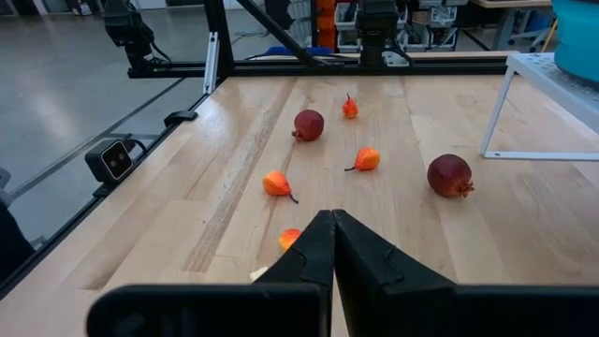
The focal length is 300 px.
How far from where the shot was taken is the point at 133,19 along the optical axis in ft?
2.387

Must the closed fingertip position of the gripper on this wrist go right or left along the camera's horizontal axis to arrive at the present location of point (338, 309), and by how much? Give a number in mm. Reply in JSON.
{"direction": "right", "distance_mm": 21}

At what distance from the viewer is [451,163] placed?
0.349 m

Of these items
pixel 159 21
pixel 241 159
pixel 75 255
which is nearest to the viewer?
pixel 75 255

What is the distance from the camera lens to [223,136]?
523 millimetres

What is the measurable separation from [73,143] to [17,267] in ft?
8.290

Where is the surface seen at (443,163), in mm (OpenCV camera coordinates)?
(166, -7, 353)

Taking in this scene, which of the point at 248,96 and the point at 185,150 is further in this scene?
the point at 248,96

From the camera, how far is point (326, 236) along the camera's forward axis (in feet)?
0.269

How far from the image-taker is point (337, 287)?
264mm

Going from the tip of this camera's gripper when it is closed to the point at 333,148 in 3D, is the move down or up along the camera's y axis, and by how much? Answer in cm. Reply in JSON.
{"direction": "up", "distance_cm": 5.1}

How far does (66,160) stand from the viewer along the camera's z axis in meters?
2.158

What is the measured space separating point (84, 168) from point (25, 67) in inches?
131.57

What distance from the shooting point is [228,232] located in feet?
1.109

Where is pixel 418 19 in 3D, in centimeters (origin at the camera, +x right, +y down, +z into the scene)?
(84.1, -107.4, 215.5)

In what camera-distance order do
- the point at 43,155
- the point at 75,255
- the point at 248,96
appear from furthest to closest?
the point at 43,155
the point at 248,96
the point at 75,255

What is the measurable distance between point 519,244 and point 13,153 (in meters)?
3.101

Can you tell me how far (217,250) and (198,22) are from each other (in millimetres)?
4973

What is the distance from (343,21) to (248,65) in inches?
74.86

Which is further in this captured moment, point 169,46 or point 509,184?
point 169,46

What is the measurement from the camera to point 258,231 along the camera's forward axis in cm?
33.7

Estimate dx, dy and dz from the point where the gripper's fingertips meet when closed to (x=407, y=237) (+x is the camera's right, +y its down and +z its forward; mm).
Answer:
(101, 52, 208)

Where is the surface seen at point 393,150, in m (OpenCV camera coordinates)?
(0.138, -0.029, 0.454)

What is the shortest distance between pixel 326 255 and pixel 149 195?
1.279 ft

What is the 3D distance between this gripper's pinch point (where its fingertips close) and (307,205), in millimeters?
259

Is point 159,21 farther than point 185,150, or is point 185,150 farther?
point 159,21

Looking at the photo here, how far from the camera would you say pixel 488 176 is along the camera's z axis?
0.389m
